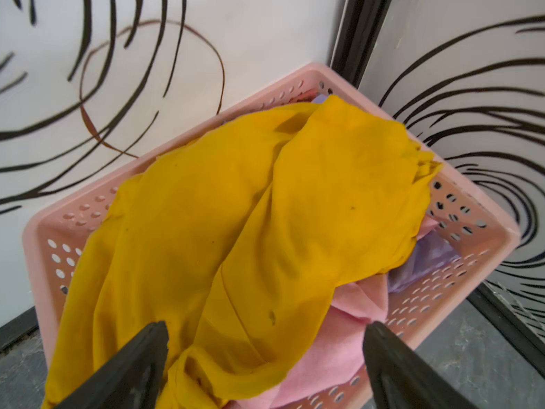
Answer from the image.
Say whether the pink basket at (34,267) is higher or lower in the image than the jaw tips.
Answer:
higher
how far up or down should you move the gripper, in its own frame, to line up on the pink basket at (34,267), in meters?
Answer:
down by 0.038 m
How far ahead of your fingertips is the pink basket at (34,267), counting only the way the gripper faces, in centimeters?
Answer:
7.9 cm
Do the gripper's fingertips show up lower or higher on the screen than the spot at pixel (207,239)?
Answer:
lower
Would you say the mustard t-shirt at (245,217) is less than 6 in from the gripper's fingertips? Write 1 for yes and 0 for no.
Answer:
1
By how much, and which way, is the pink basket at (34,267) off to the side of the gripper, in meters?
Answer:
left by 0.185 m
